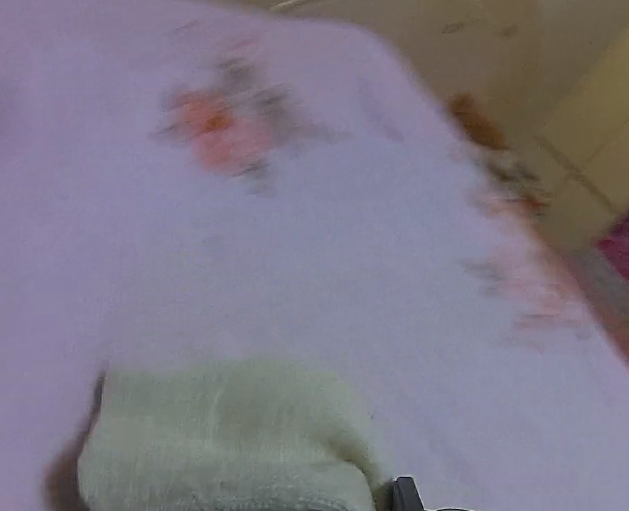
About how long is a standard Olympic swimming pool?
50 metres
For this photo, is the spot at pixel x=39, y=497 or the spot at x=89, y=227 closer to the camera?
The spot at pixel x=39, y=497
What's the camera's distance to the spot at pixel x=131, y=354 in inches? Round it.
7 inches
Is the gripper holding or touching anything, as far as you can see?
Can't tell; only a dark tip shows, beside the folded fabric
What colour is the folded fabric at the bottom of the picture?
Pale green
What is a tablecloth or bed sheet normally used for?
It is used to cover and protect a table or a bed.
